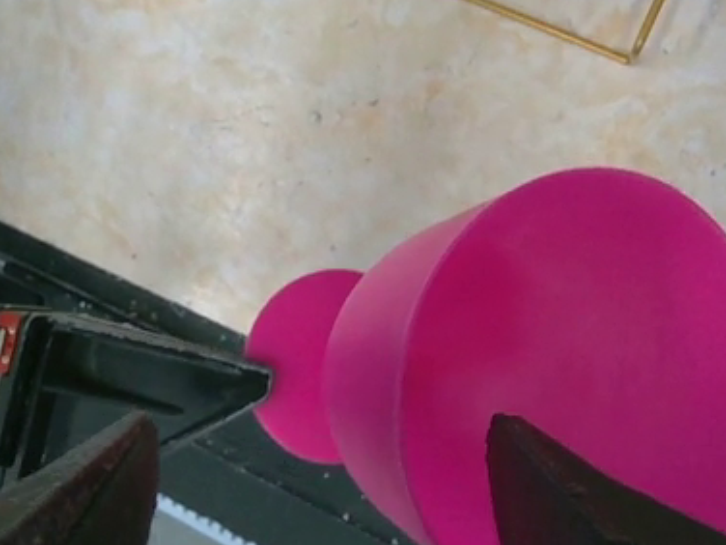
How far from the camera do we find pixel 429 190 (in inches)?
20.01

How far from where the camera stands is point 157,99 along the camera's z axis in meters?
0.566

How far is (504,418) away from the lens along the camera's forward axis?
13.7 cm

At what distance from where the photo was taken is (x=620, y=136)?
0.470 meters

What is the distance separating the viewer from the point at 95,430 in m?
0.264

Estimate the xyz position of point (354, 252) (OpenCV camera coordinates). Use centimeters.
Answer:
(-0.6, -1.3, 52.7)

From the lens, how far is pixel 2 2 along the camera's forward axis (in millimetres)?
601

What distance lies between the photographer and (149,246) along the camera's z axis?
0.578 m

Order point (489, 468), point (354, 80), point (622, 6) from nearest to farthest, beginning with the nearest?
point (489, 468)
point (622, 6)
point (354, 80)

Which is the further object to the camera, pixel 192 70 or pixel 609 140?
pixel 192 70

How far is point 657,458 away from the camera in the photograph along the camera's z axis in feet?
0.566

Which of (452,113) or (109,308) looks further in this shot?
(109,308)

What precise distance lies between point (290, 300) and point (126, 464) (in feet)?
0.529

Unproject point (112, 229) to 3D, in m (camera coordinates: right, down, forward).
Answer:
(-0.195, -0.033, 0.587)

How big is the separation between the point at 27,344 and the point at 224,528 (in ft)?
1.199

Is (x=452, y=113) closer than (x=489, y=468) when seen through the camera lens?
No

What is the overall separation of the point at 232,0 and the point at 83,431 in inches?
14.61

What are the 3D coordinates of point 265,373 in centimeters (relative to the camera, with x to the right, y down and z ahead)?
(-3.6, 3.7, 27.3)

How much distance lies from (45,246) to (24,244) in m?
0.022

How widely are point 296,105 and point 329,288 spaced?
281mm

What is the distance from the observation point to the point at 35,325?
249mm

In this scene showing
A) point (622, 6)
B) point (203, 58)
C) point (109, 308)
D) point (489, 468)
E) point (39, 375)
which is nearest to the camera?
point (489, 468)

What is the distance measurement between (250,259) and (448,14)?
215 millimetres
